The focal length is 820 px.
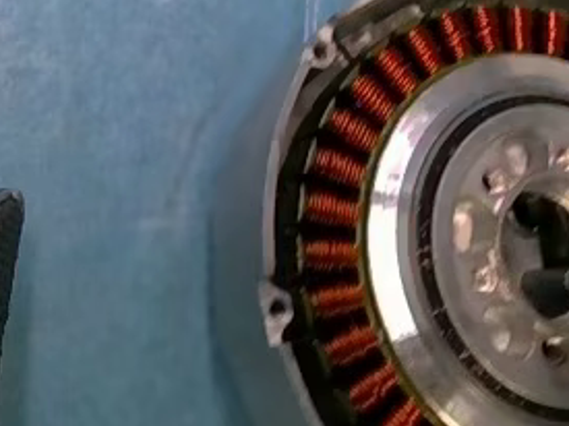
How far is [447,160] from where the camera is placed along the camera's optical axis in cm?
11.9

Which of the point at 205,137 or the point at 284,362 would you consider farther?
the point at 205,137

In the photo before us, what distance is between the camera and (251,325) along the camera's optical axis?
111 mm

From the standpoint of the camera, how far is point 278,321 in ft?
0.34

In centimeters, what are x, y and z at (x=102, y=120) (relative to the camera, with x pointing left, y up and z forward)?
(2.8, 1.4, 12.6)

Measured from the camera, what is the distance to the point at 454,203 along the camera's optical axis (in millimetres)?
118

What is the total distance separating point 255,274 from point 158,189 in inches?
1.09

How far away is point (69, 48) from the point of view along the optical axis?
126mm

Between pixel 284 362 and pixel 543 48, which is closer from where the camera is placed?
pixel 284 362

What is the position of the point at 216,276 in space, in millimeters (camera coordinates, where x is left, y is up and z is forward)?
(11, -10, 128)

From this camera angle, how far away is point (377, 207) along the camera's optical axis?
0.12 meters

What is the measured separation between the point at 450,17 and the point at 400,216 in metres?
0.03

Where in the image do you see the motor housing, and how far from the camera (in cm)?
(530, 288), 12.1 cm

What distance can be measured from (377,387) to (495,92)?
0.05 metres

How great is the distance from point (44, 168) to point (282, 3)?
0.05m

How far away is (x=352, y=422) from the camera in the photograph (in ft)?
0.36

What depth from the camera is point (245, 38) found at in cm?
13.9
